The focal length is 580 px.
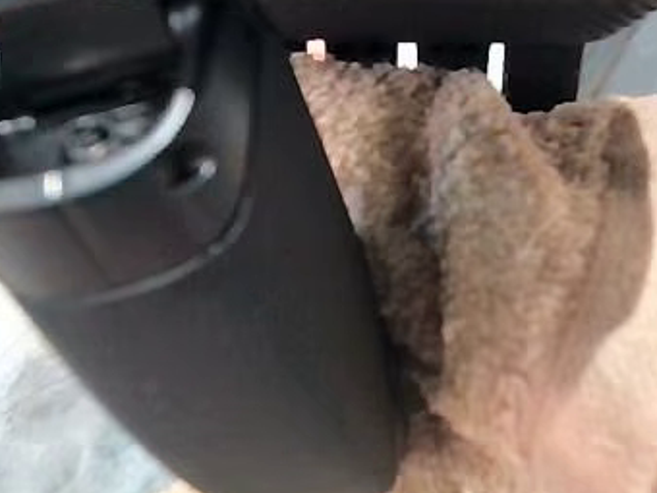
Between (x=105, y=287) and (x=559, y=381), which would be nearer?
(x=105, y=287)

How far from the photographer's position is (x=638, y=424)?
88mm

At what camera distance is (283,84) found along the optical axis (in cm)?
6.8

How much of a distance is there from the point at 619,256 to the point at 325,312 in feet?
0.164

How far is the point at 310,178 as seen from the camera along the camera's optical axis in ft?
0.243

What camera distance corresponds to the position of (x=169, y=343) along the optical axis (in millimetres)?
72

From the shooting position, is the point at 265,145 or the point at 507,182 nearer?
the point at 265,145

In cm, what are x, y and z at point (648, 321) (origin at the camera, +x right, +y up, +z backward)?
(5.1, -1.2, -8.9)

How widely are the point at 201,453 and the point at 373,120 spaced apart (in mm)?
58

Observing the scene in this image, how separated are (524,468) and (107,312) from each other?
0.072 metres

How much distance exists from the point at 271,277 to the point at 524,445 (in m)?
0.056

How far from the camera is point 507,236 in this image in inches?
3.68

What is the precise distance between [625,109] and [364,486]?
8.0 cm

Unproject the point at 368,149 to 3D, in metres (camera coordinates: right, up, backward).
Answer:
(0.007, 0.017, -0.101)

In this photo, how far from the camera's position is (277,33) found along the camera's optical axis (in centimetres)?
7.2

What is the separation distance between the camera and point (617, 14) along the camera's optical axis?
0.227ft

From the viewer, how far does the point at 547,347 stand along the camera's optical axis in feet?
0.310

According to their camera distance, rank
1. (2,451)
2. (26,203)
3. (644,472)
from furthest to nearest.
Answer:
1. (2,451)
2. (644,472)
3. (26,203)

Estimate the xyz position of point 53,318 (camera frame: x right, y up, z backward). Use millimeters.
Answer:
(-30, -7, -70)

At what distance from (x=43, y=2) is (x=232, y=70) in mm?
17

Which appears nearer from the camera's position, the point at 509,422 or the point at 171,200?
the point at 171,200

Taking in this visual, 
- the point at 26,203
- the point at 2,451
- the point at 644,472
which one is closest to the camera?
the point at 26,203

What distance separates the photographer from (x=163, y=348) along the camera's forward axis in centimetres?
7.3
